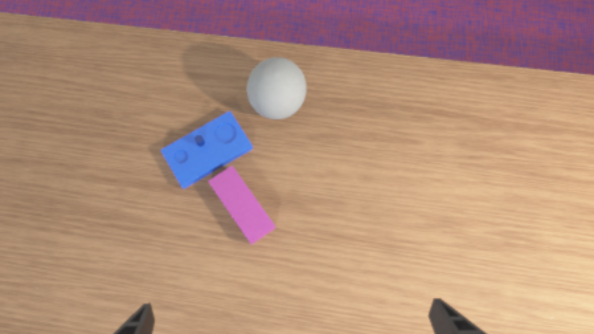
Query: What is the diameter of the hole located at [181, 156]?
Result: 1.6 cm
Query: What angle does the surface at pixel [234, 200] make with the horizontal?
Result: 1°
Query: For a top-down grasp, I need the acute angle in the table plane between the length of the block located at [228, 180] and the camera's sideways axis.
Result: 54°
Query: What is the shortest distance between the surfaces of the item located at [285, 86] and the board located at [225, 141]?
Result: 2.5 cm
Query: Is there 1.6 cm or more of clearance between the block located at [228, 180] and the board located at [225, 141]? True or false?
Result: false
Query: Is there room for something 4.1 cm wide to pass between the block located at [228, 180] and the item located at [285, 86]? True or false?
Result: true
